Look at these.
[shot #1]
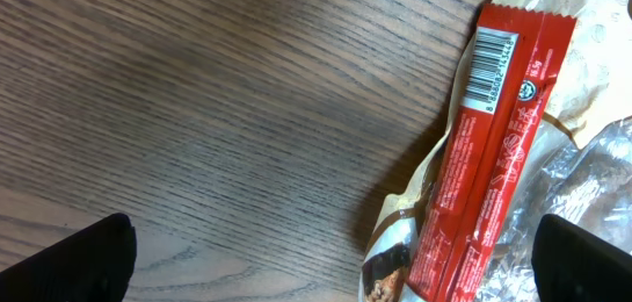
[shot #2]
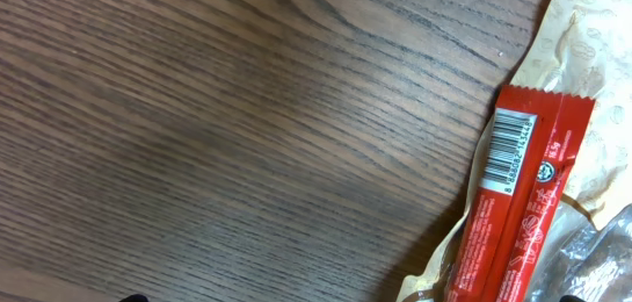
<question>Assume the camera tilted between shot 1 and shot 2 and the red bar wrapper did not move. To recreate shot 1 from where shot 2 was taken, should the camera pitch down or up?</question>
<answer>Down.</answer>
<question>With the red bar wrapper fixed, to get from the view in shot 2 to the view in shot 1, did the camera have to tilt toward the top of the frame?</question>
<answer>No.</answer>
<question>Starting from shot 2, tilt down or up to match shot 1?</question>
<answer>Down.</answer>
